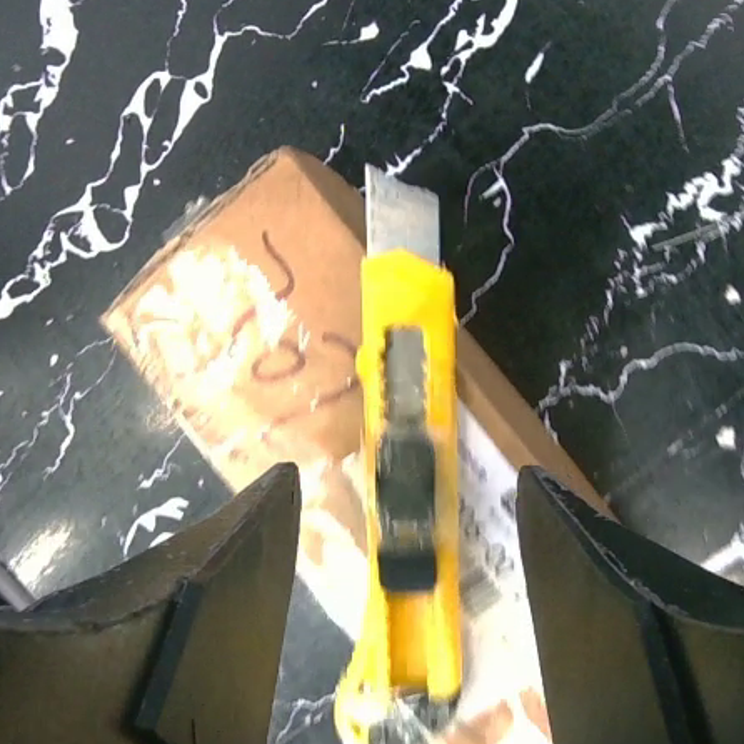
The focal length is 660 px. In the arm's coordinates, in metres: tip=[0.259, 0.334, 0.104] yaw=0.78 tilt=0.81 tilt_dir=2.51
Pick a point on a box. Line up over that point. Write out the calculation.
Box: at (237, 319)
Going straight down, the gripper lands at: (412, 470)
Gap right in the image ≈ -0.048 m
Gap up in the image ≈ 0.038 m
Image right, in the arm's axes = (cos(yaw), sin(yaw)) = (cos(0.78), sin(0.78)) = (0.711, 0.703)
Image up, in the arm's axes = (-sin(yaw), cos(yaw)) = (-0.703, 0.711)
Move = gap right × image right + gap up × image up = -0.048 × (0.711, 0.703) + 0.038 × (-0.703, 0.711) = (-0.061, -0.007) m
Goal = tip + move = (0.259, 0.334) + (-0.061, -0.007) = (0.198, 0.327) m
Distance to move = √((-0.061)² + (-0.007)²) = 0.061 m
Lined up already (within 0.02 m)? 0.061 ≥ 0.02, so no
